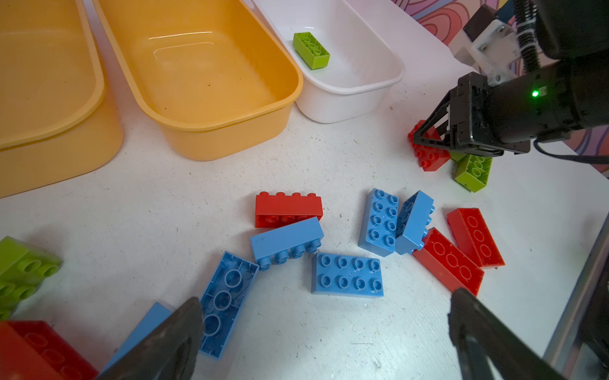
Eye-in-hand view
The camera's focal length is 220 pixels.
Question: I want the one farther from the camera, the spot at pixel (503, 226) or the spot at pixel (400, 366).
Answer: The spot at pixel (503, 226)

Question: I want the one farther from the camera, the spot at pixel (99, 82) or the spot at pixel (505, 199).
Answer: The spot at pixel (505, 199)

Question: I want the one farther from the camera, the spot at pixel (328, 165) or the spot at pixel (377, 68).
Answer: The spot at pixel (377, 68)

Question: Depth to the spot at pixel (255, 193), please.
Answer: Around 23.9 cm

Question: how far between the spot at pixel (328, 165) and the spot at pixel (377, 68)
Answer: Around 18.8 cm

